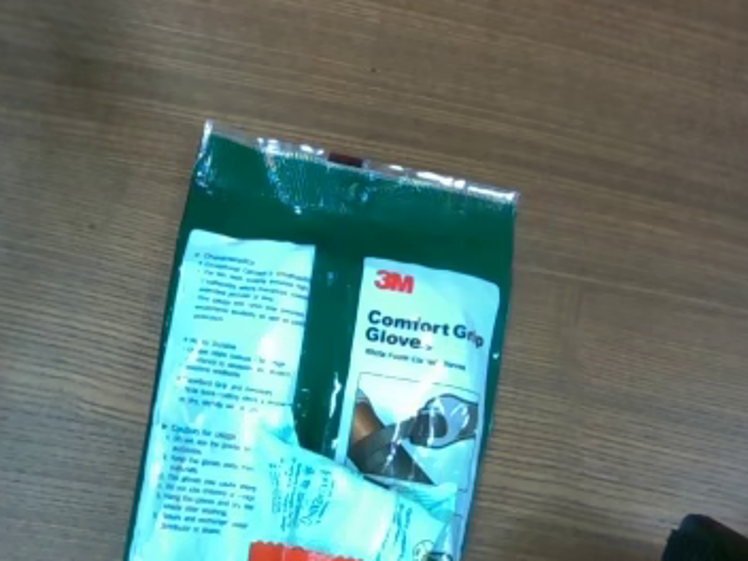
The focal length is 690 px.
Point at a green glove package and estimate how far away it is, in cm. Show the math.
Position in the image: (328, 368)
Opposite edges: (153, 407), (476, 462)
Apparent span = √((476 - 153)² + (462 - 407)²) = 328 px
Actual span ≈ 12.5 cm
Distance from the camera = focal length × actual span / apparent span = 690 × 12.5 / 328 = 26.3 cm
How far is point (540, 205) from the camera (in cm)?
30.8
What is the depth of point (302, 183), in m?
0.286
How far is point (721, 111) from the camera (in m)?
0.329
